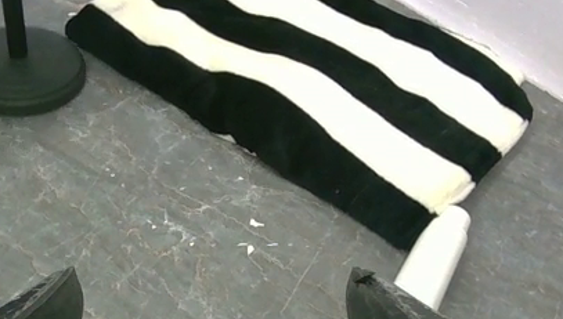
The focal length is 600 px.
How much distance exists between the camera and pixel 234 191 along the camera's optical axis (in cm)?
46.7

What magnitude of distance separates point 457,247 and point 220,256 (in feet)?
0.544

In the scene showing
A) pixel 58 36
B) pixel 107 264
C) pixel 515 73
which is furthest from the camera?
pixel 515 73

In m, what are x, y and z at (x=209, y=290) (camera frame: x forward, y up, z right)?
(0.399, -0.090, -0.049)

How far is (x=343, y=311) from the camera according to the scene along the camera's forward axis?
0.405 meters

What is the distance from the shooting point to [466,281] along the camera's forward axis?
441mm

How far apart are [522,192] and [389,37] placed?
0.608ft

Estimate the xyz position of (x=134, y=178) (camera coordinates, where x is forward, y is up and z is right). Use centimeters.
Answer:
(45.8, -1.5, -11.5)

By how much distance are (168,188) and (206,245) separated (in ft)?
0.201

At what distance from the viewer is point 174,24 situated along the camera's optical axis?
571mm

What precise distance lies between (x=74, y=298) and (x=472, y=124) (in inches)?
17.64

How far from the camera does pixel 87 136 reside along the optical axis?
0.484 meters

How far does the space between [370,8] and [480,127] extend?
0.551ft

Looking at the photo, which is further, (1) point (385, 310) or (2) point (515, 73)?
(2) point (515, 73)

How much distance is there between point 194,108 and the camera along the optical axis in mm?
507

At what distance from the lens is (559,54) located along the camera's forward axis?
0.641m

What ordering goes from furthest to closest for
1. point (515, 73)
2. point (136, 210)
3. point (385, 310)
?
point (515, 73)
point (136, 210)
point (385, 310)

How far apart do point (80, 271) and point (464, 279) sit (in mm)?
273

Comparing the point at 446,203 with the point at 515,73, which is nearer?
the point at 446,203

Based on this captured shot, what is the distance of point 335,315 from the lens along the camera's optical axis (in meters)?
0.401

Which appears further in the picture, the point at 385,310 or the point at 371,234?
the point at 371,234

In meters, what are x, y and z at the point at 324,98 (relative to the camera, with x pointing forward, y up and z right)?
(0.498, 0.048, 0.033)

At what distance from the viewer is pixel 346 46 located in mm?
567
